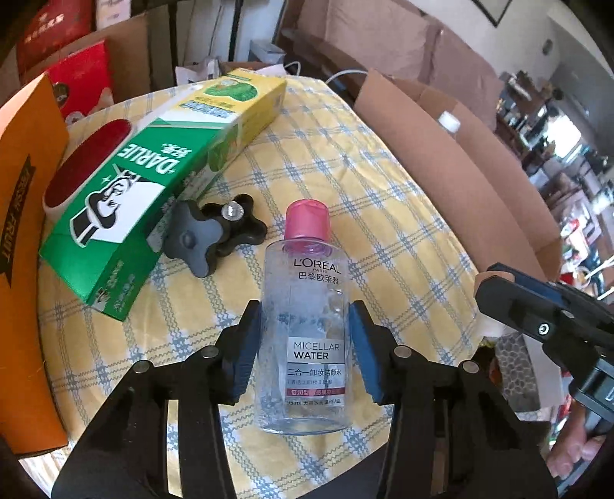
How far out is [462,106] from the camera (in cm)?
32.9

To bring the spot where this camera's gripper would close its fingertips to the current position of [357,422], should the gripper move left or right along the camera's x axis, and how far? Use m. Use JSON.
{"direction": "right", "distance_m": 0.030}

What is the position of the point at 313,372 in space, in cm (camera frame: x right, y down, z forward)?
(0.4, 5.3, 9.0)

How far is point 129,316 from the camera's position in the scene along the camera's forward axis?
0.10 meters

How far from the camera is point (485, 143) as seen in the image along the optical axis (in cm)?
31.4

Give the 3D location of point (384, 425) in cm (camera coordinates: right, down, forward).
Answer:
(4.8, 10.7, 10.6)

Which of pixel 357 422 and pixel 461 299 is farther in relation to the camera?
pixel 461 299

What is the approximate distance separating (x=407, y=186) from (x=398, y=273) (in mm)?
101

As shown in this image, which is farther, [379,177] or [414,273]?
[379,177]

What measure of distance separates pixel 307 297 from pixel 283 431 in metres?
0.06

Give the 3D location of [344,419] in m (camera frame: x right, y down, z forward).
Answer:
(0.017, 0.075, 0.083)

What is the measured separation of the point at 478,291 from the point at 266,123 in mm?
210

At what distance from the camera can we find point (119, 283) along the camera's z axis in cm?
8.9

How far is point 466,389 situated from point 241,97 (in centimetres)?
21.7

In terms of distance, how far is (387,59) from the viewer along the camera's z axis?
652 millimetres

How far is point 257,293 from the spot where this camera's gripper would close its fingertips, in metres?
0.03

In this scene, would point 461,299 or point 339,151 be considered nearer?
point 461,299

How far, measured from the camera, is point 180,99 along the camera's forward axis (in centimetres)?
17.6

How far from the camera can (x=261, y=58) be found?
0.66 metres

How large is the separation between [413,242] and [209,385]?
0.18 m

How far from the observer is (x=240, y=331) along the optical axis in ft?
0.30

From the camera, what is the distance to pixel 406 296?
0.508 feet

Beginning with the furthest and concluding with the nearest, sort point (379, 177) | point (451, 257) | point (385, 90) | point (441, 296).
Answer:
point (385, 90), point (379, 177), point (451, 257), point (441, 296)

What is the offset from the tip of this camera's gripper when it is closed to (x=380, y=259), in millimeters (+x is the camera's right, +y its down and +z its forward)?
(55, -26, 34)

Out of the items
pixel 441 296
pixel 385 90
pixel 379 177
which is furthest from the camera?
pixel 385 90

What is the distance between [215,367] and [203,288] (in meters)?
0.06

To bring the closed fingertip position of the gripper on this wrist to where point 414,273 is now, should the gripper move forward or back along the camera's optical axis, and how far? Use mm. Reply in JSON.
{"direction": "forward", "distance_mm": 36}
